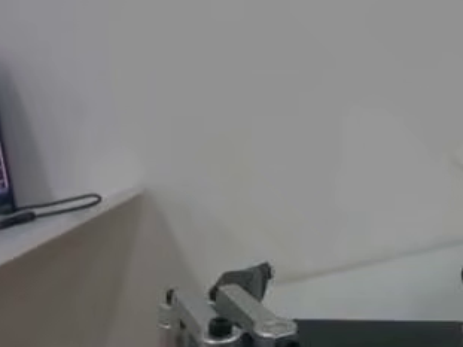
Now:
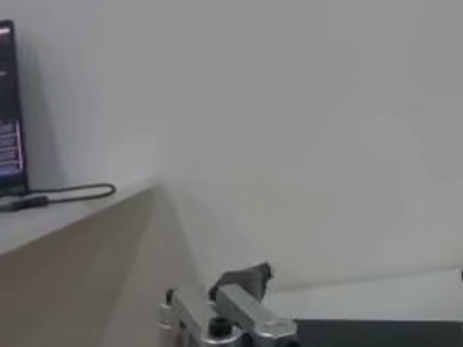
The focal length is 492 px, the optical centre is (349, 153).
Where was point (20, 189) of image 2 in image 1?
[7, 208]
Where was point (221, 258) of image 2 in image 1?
[213, 258]
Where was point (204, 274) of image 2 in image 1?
[200, 275]
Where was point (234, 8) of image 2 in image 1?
[204, 10]
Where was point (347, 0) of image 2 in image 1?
out of view
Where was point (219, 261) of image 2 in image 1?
[212, 261]
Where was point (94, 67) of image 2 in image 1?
[71, 81]
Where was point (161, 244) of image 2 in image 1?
[154, 251]
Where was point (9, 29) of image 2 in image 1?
out of view
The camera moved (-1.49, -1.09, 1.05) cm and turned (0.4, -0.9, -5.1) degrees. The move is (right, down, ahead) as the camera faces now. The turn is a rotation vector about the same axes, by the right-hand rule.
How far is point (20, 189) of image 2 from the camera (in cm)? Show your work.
Match in image 1: (7, 208)
Lens distortion: small
Without the rotation = (7, 208) rotated by (-0.4, 0.9, 5.1) degrees = (15, 181)
Shift in y = 181 − 189 = -8 px, too small to triangulate
Depth by eye ≈ 70.4 cm
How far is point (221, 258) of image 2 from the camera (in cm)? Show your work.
Match in image 1: (213, 258)
Lens distortion: small
Without the rotation = (213, 258) rotated by (-0.4, 0.9, 5.1) degrees = (212, 249)
Shift in x = 212 − 221 = -9 px, too small to triangulate
Depth by eye ≈ 76.1 cm
